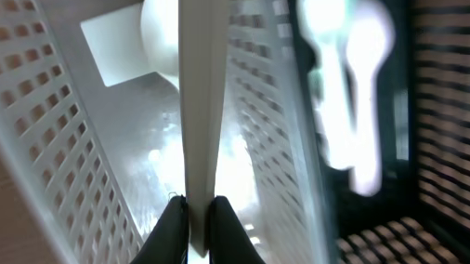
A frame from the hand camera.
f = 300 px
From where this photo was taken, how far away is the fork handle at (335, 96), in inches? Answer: 8.8 inches
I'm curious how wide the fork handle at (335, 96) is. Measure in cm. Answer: 2.1 centimetres
